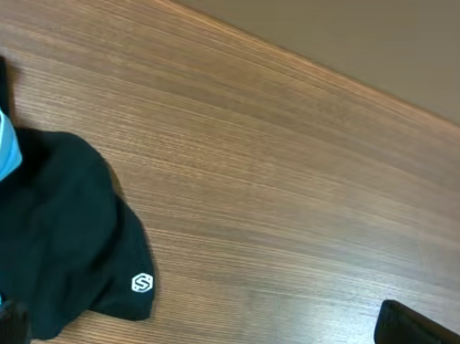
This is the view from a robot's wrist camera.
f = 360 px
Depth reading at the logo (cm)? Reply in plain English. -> It's roughly 31.4 cm from the lens.
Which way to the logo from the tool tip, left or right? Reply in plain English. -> Pretty sure it's left.
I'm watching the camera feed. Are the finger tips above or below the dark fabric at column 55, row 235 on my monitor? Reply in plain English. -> In the photo, the finger tips are below the dark fabric at column 55, row 235.
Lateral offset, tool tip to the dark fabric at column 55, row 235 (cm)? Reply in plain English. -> From here, 11.7 cm left.
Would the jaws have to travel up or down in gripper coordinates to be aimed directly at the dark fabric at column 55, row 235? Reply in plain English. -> Move down.
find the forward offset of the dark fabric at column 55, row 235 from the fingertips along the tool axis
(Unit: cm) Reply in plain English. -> 16.7 cm in the pointing direction.
